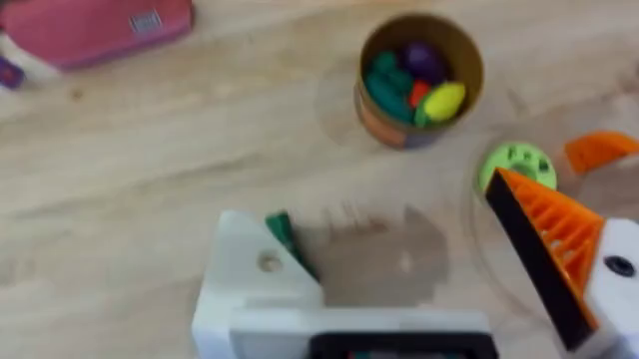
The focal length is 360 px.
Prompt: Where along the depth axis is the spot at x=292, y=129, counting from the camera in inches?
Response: 20.4 inches

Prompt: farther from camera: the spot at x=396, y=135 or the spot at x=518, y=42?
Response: the spot at x=518, y=42

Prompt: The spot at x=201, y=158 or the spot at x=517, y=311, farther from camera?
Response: the spot at x=201, y=158

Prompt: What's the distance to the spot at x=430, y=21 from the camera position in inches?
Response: 18.5 inches

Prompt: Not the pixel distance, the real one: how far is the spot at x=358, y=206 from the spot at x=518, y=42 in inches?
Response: 14.0 inches

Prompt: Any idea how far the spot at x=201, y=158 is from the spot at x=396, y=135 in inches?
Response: 10.6 inches

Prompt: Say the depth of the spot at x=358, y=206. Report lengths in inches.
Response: 19.0 inches

